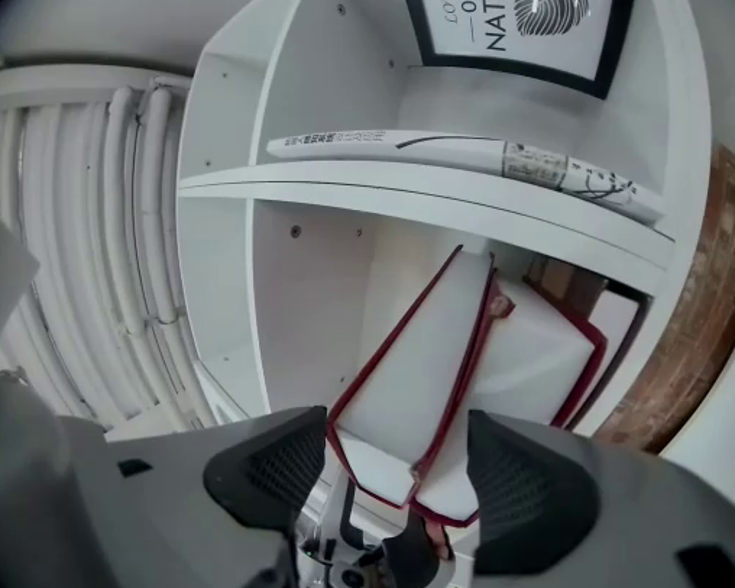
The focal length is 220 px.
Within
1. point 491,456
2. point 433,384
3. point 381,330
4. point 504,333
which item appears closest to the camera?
point 491,456

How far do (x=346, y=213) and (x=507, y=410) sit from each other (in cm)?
30.7

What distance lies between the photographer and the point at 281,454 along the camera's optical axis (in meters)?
0.061

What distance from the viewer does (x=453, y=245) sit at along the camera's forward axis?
322 millimetres

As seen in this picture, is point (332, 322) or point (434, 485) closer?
point (434, 485)

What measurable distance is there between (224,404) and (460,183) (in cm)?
55.1

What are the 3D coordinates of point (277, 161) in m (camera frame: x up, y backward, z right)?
(0.120, -0.182, -0.085)

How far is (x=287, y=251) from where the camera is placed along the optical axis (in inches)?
10.07

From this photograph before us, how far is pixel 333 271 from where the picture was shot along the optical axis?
0.337m

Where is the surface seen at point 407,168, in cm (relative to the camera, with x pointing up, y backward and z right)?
(7.1, -11.4, 2.1)

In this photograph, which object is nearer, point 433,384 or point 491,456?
point 491,456

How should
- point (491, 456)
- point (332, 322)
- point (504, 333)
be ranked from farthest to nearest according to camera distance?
point (332, 322)
point (504, 333)
point (491, 456)

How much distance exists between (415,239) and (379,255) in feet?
0.253

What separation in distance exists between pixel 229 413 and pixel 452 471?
1.585 ft

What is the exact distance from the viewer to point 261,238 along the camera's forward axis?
22.2cm

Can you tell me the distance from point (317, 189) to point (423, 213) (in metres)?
0.083

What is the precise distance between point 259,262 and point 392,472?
22.6 cm

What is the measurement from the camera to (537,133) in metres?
0.217

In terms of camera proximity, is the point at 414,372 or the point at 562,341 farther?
the point at 414,372

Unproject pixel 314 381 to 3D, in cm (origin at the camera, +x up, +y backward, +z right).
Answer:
(-15.9, -38.4, -9.9)

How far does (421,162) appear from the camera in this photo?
114 mm

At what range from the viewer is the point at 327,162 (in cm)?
14.3

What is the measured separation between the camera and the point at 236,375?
0.474m
